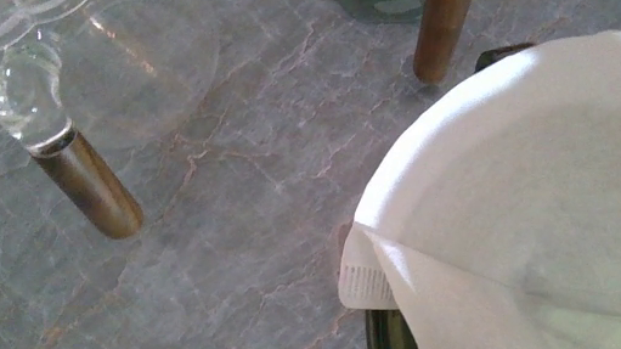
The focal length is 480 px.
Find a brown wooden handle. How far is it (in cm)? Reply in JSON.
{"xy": [73, 163], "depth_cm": 19.6}
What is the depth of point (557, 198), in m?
0.130
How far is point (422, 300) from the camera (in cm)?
9.5
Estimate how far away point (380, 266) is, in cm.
9.5
